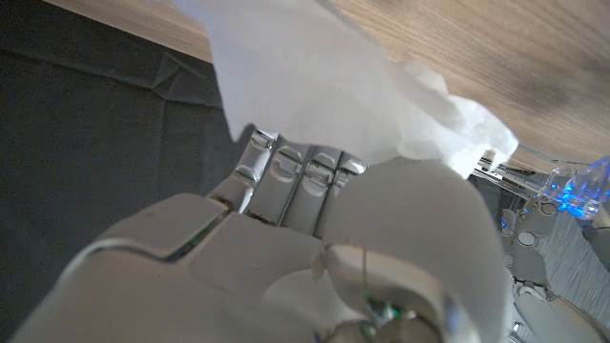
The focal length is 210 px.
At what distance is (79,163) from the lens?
483 millimetres

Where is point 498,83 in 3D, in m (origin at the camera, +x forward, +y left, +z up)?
(0.226, -0.203, 0.095)

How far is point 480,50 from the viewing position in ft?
0.603

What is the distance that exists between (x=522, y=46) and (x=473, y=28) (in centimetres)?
4.2

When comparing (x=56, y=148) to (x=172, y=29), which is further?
(x=56, y=148)

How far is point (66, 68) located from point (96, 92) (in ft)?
0.208

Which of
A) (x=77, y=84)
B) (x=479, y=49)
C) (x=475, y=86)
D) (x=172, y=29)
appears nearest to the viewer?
(x=479, y=49)

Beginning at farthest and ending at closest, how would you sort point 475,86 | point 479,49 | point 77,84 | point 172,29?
1. point 77,84
2. point 172,29
3. point 475,86
4. point 479,49

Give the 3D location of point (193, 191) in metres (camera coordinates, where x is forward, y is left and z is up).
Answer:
(0.537, 0.291, -0.030)

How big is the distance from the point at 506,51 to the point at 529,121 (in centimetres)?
18.9

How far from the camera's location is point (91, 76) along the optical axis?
0.454m

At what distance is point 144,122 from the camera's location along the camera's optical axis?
48.9 cm

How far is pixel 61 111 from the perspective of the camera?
45.8cm

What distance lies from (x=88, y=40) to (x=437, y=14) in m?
0.639

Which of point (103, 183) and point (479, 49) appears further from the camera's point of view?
point (103, 183)

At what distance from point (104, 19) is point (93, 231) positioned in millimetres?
434

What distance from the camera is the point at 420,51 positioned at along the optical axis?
21.1 centimetres

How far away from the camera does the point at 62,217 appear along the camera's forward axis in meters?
0.498

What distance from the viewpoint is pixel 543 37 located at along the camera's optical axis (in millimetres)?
152

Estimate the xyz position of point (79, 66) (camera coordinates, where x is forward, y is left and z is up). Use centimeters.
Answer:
(44.6, 48.2, 22.0)

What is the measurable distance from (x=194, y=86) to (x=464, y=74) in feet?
1.694

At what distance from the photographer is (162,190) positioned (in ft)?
1.718

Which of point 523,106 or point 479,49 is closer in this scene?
point 479,49
